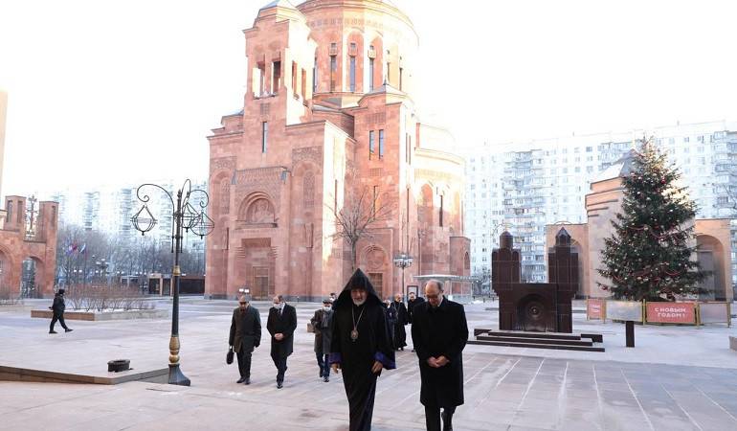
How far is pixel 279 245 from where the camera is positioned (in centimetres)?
3819

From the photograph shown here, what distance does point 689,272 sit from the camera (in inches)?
918

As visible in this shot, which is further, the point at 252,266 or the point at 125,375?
the point at 252,266

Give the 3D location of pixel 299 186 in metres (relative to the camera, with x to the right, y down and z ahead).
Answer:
(-5.03, -2.12, 38.91)

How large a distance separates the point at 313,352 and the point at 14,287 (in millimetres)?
39684

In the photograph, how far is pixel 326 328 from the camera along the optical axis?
979 cm

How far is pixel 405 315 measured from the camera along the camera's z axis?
14.0 metres

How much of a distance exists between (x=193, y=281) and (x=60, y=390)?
55.0 metres

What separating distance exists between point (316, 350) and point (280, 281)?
2835cm

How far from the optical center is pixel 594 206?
114ft

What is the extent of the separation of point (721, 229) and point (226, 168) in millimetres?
37445

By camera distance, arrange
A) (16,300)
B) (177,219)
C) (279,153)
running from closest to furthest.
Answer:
(177,219) → (16,300) → (279,153)

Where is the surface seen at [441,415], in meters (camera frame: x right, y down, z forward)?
(0.84, 2.29, 6.16)

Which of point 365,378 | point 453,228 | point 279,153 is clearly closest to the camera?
point 365,378

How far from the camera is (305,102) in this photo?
4262 cm

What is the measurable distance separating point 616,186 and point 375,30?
88.7ft

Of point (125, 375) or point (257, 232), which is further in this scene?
point (257, 232)

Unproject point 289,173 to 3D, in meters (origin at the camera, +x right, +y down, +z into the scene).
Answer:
(-5.73, -3.02, 38.94)

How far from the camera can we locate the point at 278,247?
126 ft

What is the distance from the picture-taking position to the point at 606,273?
24.3m

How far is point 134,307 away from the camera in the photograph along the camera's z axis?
25.0 m

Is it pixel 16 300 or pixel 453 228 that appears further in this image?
pixel 453 228

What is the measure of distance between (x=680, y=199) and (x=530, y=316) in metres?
12.0
